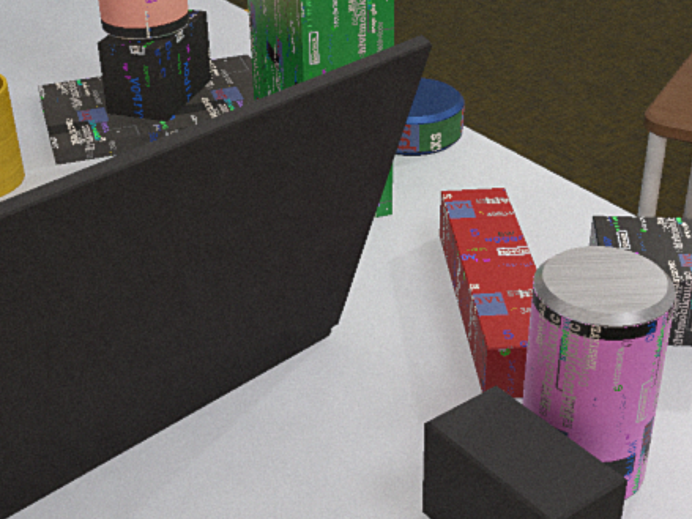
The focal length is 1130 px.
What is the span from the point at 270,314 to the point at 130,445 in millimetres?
107

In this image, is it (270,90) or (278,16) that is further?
(270,90)

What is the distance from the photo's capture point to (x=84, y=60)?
1.104 m

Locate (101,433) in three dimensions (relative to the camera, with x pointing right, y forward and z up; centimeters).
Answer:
(-12.9, 59.1, -9.2)

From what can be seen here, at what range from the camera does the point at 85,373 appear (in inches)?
21.20

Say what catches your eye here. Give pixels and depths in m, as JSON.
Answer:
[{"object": "laptop", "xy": [71, 324], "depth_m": 0.501}, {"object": "block", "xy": [522, 499], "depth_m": 0.505}, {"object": "can", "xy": [599, 352], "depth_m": 0.528}]

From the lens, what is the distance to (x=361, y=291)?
756 millimetres

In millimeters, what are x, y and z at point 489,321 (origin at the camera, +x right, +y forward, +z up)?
(83, 660, -36)

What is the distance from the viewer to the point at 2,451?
21.04 inches

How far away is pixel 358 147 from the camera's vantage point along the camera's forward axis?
22.59 inches

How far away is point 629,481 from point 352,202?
20.3 cm

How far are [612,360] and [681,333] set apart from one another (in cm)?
18.2

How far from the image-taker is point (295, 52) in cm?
76.8

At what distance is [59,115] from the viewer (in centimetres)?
96.3

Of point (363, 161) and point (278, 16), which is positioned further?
point (278, 16)

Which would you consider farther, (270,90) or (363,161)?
(270,90)

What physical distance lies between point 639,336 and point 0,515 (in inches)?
13.04

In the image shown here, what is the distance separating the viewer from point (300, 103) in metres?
0.509
